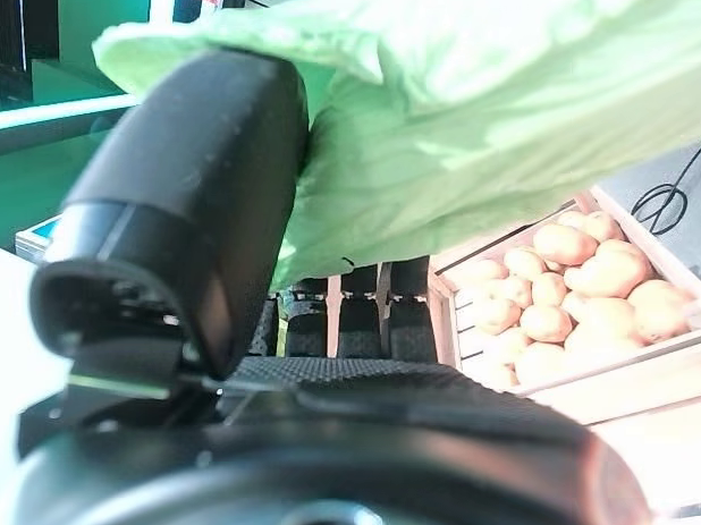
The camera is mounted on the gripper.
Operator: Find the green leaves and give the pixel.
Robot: [469, 138]
